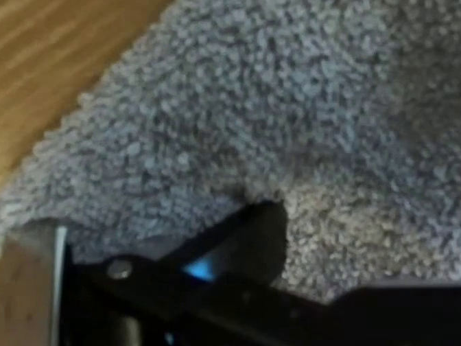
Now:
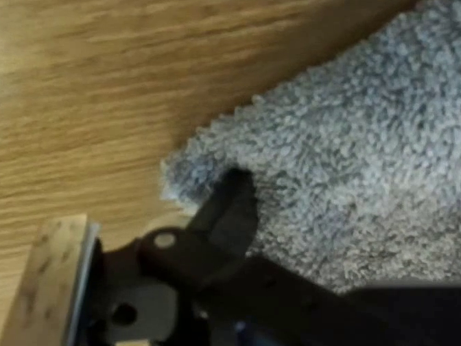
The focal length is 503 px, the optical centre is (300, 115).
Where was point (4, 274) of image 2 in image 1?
out of view
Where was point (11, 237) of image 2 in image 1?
out of view
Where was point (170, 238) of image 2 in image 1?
on the gripper
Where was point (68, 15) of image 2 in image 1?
out of view
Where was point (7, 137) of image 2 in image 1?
out of view
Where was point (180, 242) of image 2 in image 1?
on the gripper
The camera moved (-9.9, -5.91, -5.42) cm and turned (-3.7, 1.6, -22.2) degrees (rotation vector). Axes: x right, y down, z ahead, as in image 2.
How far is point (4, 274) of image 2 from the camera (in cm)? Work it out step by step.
Match in image 1: out of view, so can't triangulate
Estimated depth: about 17.4 cm
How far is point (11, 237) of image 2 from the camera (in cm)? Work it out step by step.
Match in image 1: out of view, so can't triangulate
Estimated depth: about 16.5 cm
